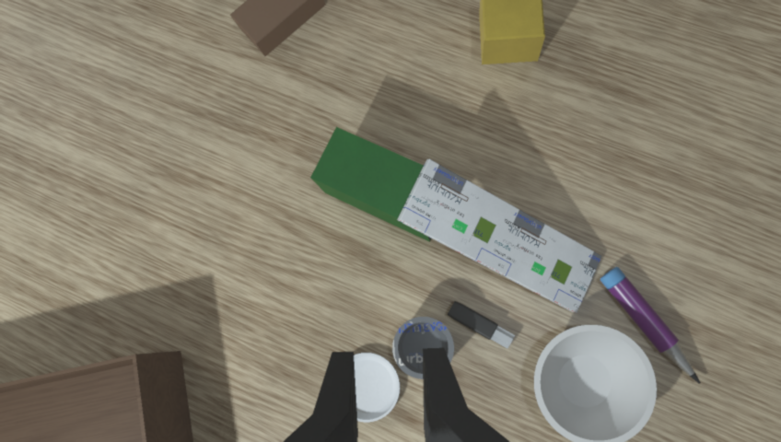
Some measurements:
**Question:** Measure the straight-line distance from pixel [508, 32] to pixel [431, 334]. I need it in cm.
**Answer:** 24 cm

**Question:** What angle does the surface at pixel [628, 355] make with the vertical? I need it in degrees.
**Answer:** 26°

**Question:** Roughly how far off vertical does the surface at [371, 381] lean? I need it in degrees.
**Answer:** 90°

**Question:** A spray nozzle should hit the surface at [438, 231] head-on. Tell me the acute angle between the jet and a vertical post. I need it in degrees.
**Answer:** 24°

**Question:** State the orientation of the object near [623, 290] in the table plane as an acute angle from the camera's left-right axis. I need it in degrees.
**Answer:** 54°

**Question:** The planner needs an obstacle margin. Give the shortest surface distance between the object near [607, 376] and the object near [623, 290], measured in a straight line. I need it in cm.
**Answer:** 2 cm

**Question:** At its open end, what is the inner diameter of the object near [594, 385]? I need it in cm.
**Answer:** 8 cm

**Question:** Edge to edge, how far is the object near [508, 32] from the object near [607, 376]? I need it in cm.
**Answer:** 22 cm

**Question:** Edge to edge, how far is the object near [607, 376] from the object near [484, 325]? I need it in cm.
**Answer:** 3 cm

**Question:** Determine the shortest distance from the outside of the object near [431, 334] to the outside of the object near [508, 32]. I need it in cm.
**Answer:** 22 cm

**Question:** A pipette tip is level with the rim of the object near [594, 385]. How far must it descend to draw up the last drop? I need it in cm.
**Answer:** 3 cm

